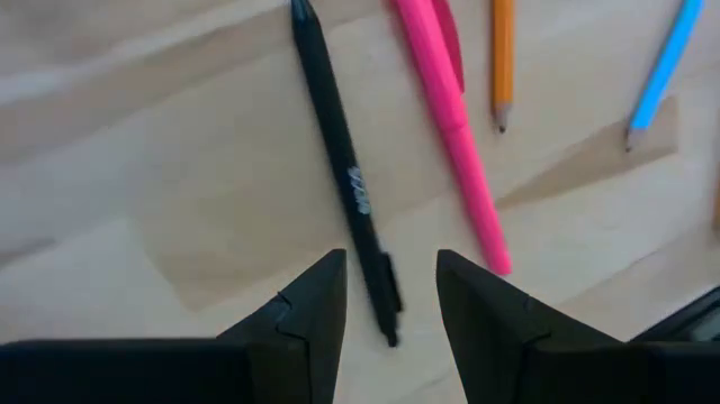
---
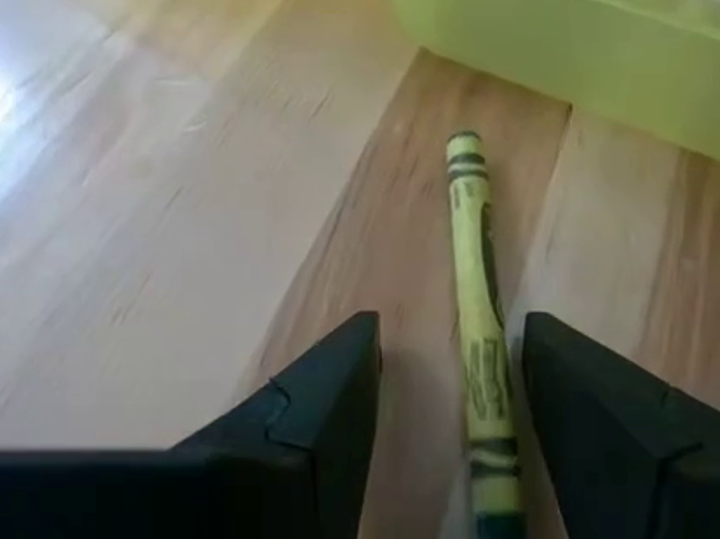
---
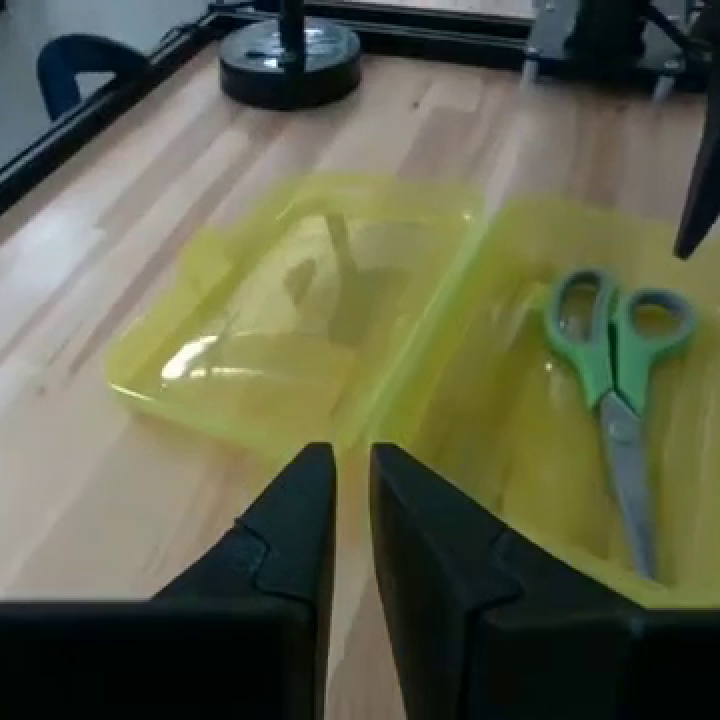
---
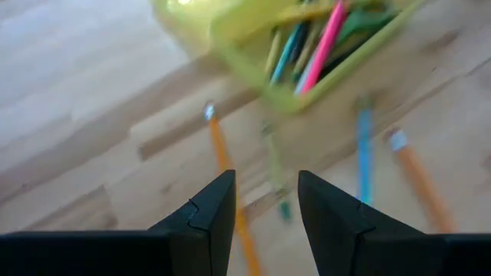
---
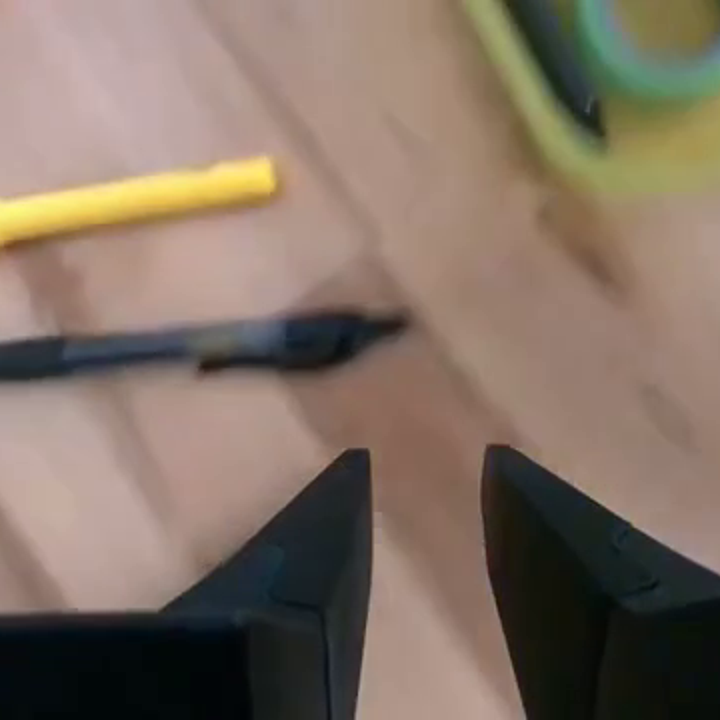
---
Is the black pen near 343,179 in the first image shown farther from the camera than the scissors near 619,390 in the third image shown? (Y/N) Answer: N.
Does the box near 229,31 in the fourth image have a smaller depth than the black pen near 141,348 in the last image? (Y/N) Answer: N.
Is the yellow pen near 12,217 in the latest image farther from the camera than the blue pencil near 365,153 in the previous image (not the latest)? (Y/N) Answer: N.
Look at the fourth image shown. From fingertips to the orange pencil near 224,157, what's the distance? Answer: About 4.8 inches.
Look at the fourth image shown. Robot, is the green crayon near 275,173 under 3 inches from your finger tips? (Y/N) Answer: N.
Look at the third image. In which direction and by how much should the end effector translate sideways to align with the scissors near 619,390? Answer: Right by 5.6 inches.
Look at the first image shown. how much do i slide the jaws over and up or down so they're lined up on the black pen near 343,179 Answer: Left by 0.7 inches, up by 0.7 inches.
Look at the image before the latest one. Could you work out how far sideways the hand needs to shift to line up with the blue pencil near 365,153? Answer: Right by 3.7 inches.
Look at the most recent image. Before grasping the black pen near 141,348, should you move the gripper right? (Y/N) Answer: N.
